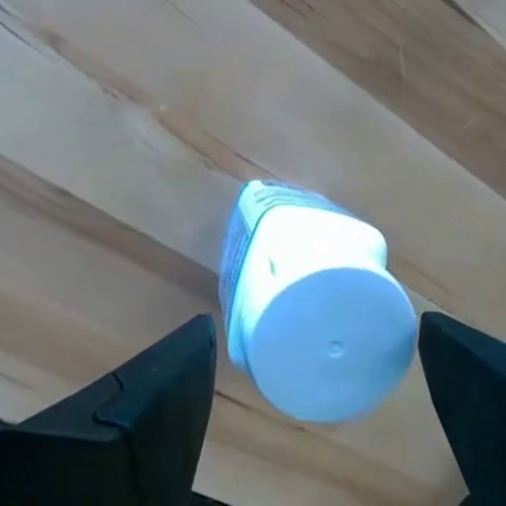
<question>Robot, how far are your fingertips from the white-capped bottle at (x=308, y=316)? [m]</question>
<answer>0.020</answer>
